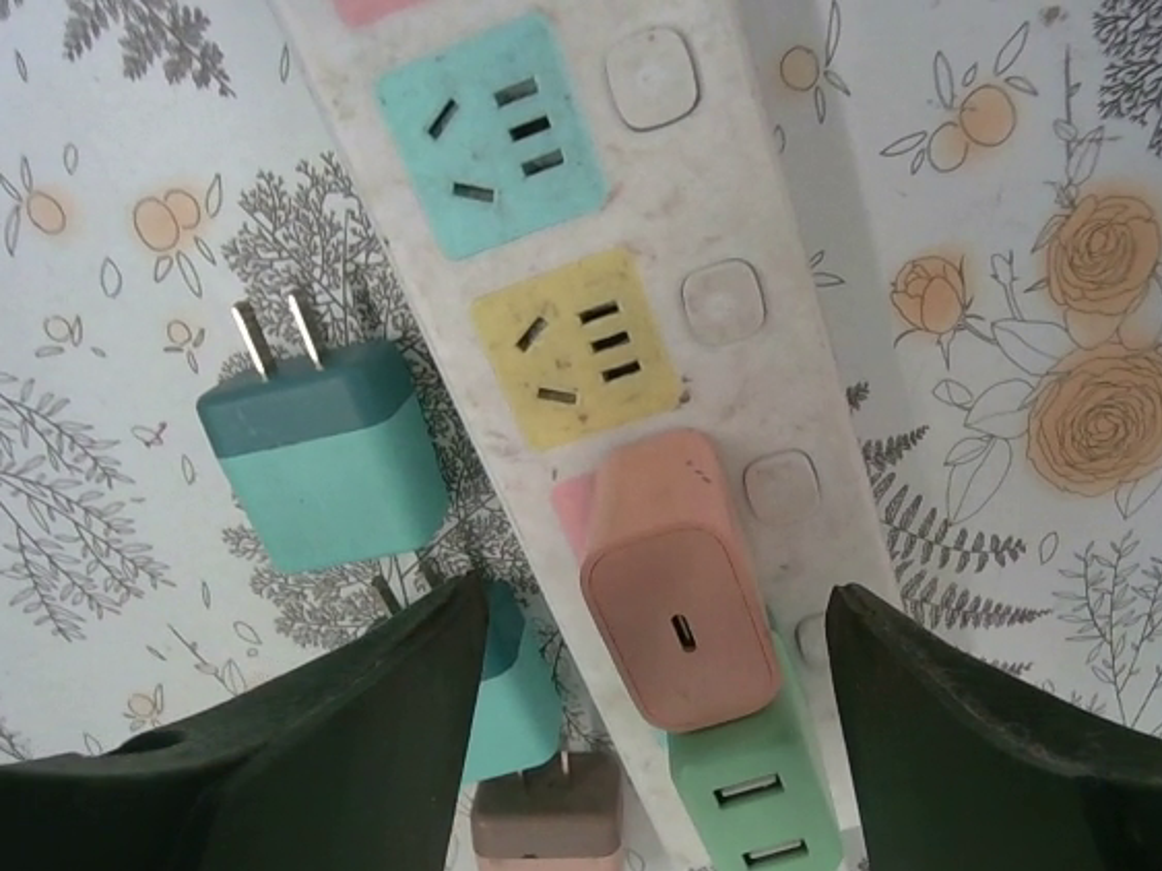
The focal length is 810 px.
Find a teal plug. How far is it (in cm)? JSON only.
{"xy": [320, 457], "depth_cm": 17.5}
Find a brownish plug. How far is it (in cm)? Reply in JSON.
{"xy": [547, 855], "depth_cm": 22.2}
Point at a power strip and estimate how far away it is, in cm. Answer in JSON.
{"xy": [642, 217], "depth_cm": 15.3}
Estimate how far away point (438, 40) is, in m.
0.141
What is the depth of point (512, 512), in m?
0.178
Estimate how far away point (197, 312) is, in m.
0.190
